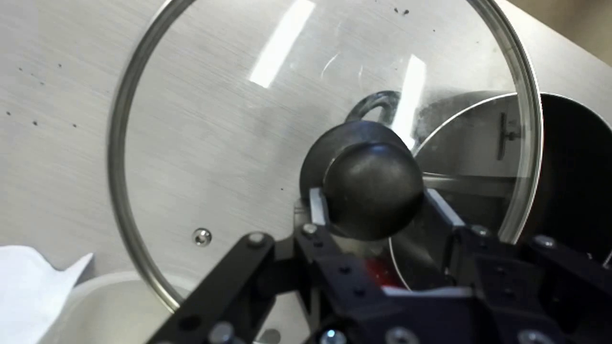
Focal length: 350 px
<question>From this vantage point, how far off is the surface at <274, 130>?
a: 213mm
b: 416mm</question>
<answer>b</answer>
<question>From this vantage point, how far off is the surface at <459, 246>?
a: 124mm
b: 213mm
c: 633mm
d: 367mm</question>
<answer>a</answer>
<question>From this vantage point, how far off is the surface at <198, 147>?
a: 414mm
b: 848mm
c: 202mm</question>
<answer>a</answer>
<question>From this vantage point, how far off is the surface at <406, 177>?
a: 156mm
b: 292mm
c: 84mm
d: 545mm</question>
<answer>a</answer>
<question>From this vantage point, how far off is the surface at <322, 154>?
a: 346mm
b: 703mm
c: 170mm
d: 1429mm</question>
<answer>c</answer>
